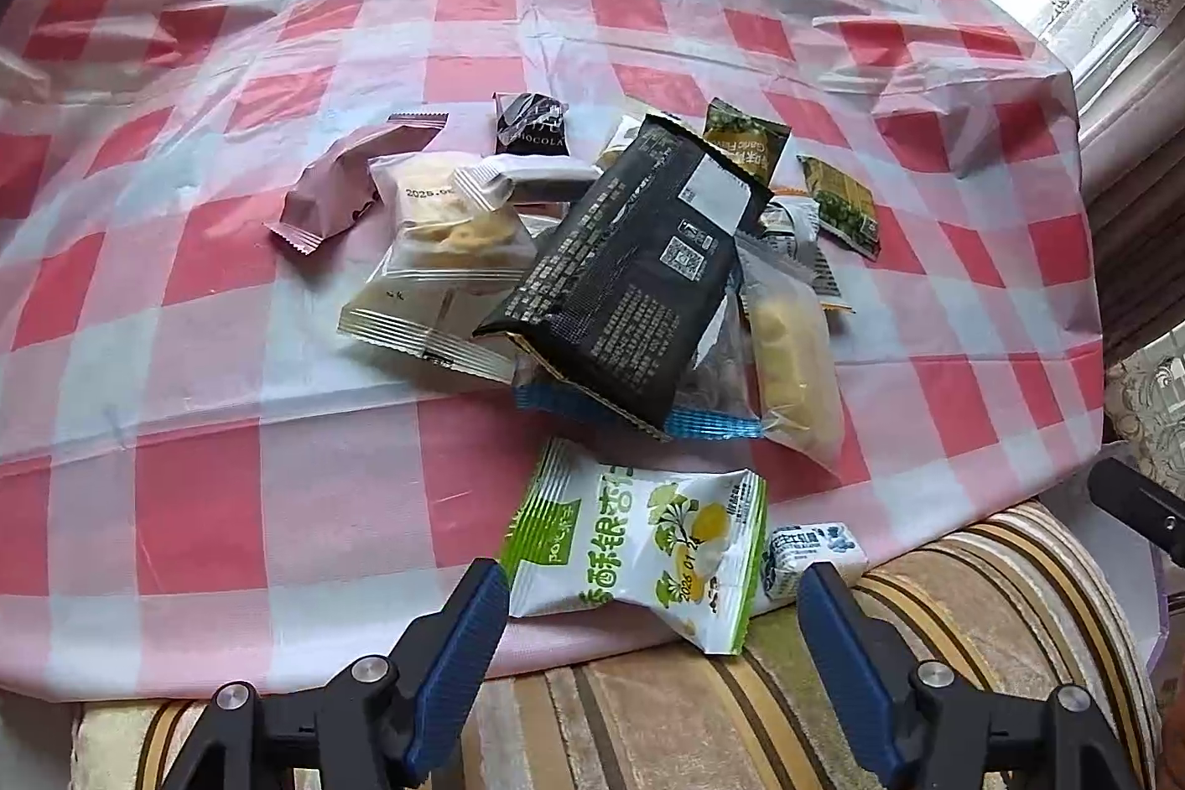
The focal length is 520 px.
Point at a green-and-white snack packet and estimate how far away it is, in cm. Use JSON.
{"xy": [671, 543], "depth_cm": 14.2}
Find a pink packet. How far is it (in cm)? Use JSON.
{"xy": [335, 188], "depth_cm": 15.3}
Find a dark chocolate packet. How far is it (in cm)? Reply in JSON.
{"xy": [532, 123], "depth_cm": 18.5}
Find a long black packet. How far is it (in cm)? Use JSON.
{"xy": [625, 286], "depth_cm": 15.4}
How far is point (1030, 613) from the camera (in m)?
0.143
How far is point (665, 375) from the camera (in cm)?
15.1
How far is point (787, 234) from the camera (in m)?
0.204
